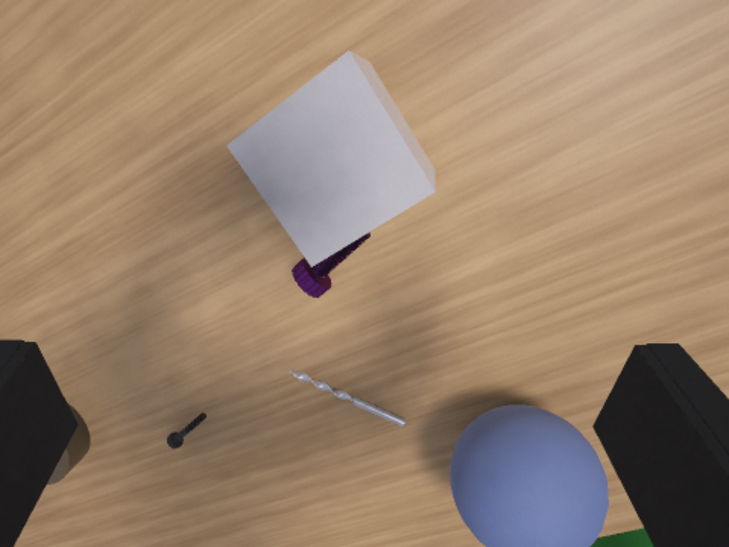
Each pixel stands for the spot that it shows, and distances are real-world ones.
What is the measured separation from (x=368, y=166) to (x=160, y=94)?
11.9 centimetres

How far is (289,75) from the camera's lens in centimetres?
20.3

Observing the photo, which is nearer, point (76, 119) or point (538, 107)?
point (538, 107)

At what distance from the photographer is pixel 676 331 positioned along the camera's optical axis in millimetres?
220

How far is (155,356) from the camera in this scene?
0.27m

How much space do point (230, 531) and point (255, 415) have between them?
0.10 metres

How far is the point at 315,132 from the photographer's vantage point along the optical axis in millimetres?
158

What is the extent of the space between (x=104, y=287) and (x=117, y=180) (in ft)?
0.21

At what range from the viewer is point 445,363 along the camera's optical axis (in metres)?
0.24

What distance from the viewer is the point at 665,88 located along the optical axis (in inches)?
7.37

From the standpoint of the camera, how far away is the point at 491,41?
0.620ft

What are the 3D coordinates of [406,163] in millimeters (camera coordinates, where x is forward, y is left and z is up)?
(158, -14, 37)

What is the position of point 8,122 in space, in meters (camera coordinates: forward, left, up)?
(0.228, 0.178, 0.076)

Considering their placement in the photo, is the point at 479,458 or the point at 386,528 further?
the point at 386,528

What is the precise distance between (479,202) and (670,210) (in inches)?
3.04

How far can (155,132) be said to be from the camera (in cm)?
22.0
